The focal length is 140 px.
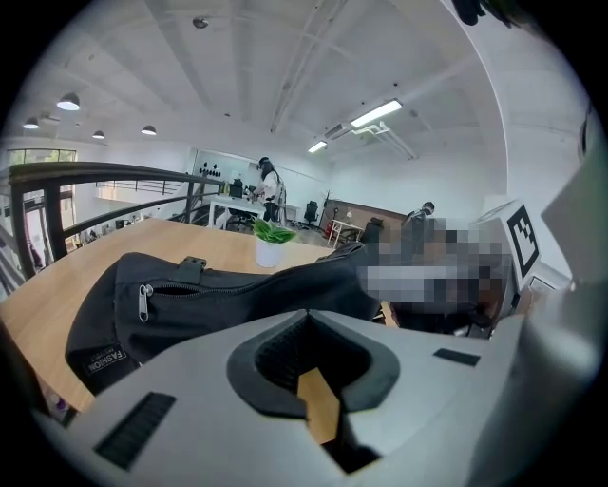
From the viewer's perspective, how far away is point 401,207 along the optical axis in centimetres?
286.0

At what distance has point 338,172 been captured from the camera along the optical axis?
507.3 cm

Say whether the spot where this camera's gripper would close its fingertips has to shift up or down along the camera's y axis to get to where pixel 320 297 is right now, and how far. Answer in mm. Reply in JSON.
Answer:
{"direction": "down", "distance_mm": 29}

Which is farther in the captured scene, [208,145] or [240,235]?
[208,145]

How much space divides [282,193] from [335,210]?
2739mm

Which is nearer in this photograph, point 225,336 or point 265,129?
point 225,336

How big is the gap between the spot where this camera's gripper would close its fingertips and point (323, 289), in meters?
0.096

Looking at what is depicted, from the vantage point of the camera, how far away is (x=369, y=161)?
379.5cm

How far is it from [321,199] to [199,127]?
18.773 feet

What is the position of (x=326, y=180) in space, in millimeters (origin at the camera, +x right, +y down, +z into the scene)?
(871, -2517, 5641)

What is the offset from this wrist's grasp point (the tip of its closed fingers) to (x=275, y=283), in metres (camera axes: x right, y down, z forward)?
(-0.043, -0.004, 0.050)

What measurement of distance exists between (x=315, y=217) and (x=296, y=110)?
375.2 cm

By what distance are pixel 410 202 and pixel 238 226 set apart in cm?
400.8

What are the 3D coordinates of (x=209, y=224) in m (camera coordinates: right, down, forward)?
(-1.342, -0.227, 1.793)

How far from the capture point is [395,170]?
3.012 metres

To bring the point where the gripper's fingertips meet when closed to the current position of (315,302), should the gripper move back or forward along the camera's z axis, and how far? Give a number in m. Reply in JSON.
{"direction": "forward", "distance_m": 0.087}

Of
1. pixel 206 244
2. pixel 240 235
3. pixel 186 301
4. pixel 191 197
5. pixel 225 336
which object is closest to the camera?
pixel 225 336

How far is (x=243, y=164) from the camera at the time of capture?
18.064 feet

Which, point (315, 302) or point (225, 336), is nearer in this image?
point (225, 336)

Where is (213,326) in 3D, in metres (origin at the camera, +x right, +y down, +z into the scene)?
(-0.088, 0.082, 0.112)

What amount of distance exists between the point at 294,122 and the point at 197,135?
3.771 m

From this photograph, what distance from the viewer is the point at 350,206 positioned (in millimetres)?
4367

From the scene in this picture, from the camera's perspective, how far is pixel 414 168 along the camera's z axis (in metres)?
2.567

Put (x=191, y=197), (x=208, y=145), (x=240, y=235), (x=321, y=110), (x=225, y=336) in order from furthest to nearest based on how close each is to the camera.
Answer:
(x=208, y=145), (x=321, y=110), (x=191, y=197), (x=240, y=235), (x=225, y=336)

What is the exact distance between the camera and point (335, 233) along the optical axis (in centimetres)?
427.9

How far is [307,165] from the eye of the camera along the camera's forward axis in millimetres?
5367

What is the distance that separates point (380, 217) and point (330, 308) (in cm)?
371.7
